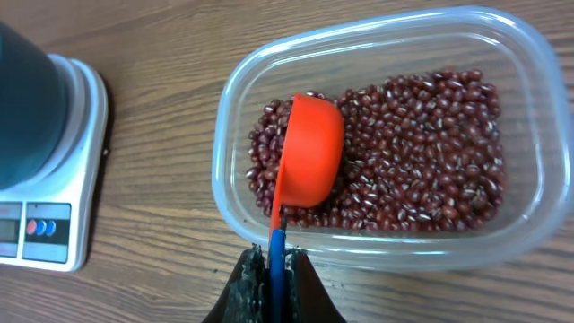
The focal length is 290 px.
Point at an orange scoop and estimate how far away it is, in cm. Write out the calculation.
Location: (316, 129)
Edges: (279, 162), (336, 174)
Apparent size = √((336 − 279)² + (174 − 162)²) = 58 px
Physical size ≈ 3.0 cm
Distance from the camera = focal length × physical size ÷ apparent size = 290 × 3.0 ÷ 58 = 15.0 cm
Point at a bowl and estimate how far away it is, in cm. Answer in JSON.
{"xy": [334, 58], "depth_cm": 16.7}
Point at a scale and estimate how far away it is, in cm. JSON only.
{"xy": [45, 205], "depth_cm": 28.4}
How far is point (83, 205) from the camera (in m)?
0.273
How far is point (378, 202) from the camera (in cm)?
16.7
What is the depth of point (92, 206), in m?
0.290
